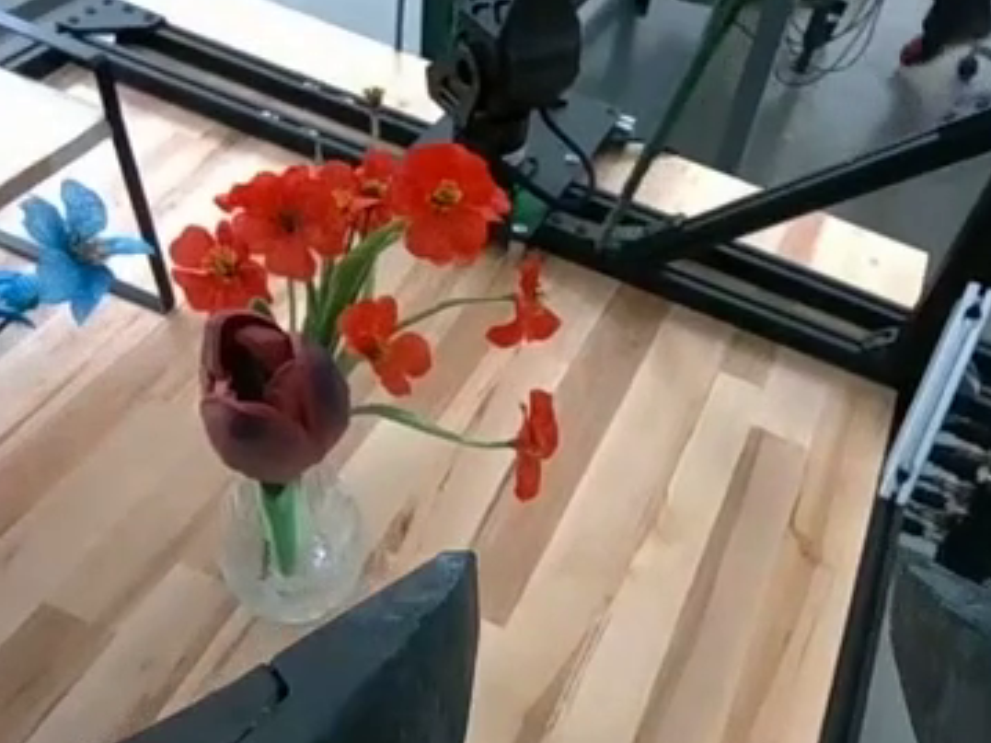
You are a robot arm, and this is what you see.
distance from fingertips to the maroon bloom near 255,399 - 5.3 inches.
